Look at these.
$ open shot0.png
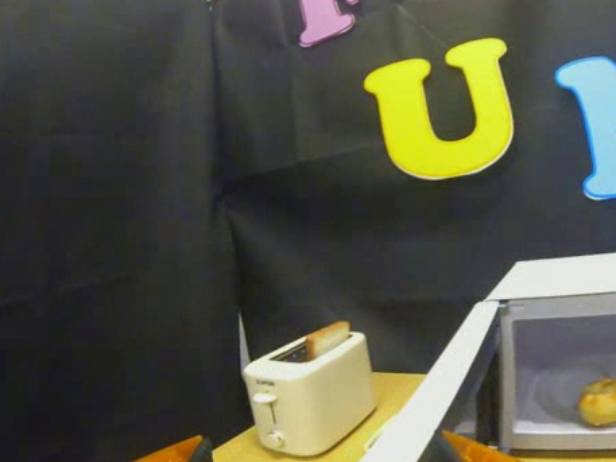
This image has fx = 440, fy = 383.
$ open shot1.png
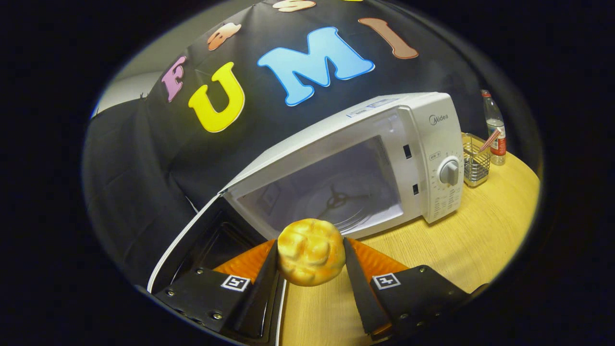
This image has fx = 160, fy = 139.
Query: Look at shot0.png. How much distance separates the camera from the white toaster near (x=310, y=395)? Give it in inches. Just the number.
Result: 21.1
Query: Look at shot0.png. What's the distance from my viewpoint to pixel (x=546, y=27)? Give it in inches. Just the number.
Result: 27.2
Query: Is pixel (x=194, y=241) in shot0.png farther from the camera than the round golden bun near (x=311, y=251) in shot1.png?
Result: yes
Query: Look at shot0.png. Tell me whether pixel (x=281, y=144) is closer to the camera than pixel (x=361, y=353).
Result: no
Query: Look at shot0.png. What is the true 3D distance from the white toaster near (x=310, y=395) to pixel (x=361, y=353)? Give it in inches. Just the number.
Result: 5.7
